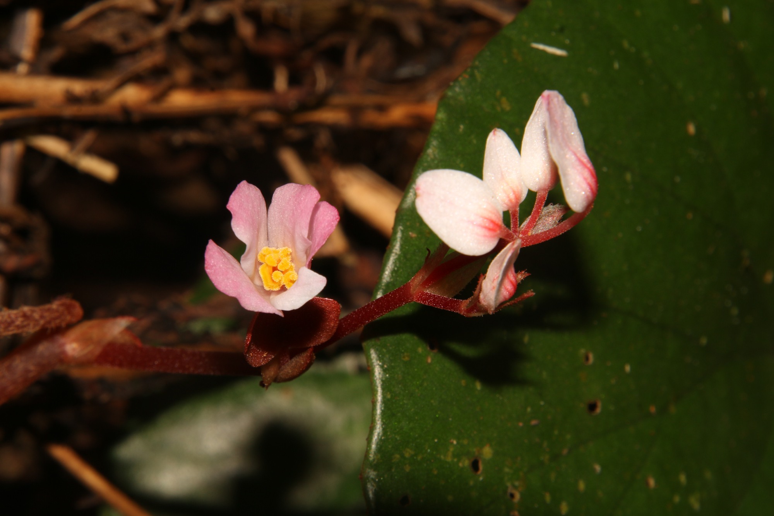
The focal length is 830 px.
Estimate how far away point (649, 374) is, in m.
0.133
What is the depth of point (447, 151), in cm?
11.4
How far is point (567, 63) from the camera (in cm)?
12.7
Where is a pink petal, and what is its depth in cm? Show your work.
Pixel: (569, 153)
Edges: (551, 91), (585, 209)
Apparent span = sqrt((585 - 551)^2 + (209 - 91)^2) = 123 px
True span ≈ 1.3 cm
Distance from the camera = focal length * true span / apparent span = 830 * 1.3 / 123 = 8.8 cm
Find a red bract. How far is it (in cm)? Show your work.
Pixel: (290, 338)
Edges: (250, 365), (338, 304)
Apparent span = sqrt((338 - 250)^2 + (365 - 304)^2) = 107 px
True span ≈ 1.3 cm
Distance from the camera = focal length * true span / apparent span = 830 * 1.3 / 107 = 10.1 cm
